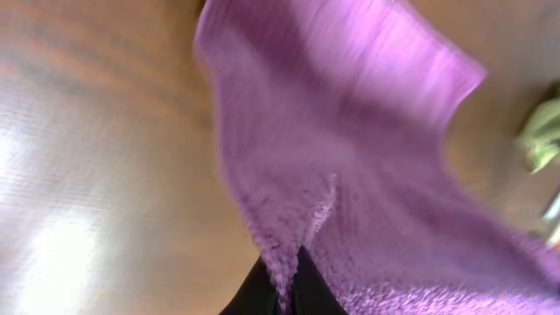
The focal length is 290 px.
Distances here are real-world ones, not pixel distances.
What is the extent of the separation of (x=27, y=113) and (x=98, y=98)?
3.4cm

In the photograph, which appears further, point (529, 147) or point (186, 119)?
point (529, 147)

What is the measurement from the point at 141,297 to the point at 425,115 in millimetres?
332

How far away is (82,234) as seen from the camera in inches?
7.50

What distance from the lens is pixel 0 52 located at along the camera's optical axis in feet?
0.453

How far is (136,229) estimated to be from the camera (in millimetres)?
208

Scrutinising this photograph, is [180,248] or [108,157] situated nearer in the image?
[108,157]

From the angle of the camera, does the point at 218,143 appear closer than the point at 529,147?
Yes

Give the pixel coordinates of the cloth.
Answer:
(351,157)

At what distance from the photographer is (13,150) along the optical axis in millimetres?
155

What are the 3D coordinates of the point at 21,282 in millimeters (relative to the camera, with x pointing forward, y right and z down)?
(184, -170, 81)

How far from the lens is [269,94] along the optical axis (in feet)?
0.675

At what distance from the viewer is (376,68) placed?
25.4 cm

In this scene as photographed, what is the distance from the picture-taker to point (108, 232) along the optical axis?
0.651ft

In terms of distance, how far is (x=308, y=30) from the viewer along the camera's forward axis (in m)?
0.207

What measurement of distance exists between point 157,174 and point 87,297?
0.110 metres

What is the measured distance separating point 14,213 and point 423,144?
0.358 meters

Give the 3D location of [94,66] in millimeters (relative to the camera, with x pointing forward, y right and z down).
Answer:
(158, -105, -52)
